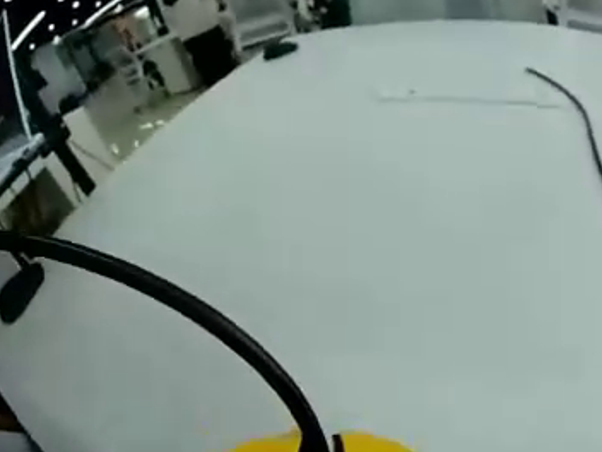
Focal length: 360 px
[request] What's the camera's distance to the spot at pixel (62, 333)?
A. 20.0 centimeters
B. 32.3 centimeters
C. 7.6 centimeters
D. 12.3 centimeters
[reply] B
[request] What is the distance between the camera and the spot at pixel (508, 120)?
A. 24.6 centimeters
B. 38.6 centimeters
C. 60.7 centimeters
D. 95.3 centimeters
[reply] B
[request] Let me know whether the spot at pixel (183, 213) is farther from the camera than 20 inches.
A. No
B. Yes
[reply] A
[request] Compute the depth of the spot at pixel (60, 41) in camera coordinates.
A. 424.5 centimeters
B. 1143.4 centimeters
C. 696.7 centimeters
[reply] A
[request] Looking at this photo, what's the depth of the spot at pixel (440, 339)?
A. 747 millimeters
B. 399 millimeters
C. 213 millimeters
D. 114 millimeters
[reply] C
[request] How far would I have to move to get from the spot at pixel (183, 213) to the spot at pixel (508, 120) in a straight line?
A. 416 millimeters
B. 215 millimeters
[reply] A
